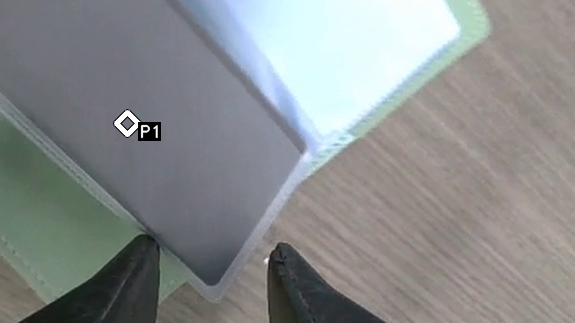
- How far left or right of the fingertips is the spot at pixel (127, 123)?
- Should be 2.2 centimeters left.
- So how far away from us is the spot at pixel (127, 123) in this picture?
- About 14.9 centimeters from the camera.
